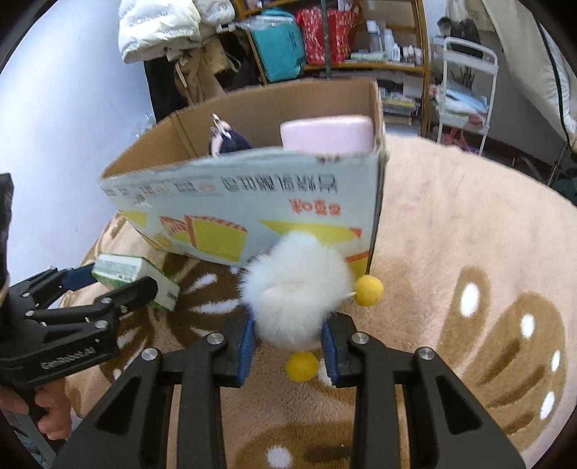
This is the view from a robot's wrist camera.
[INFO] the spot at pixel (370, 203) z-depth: 9 cm
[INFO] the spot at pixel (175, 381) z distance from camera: 6 cm
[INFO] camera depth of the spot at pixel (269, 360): 15 cm
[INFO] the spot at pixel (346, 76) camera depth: 71 cm
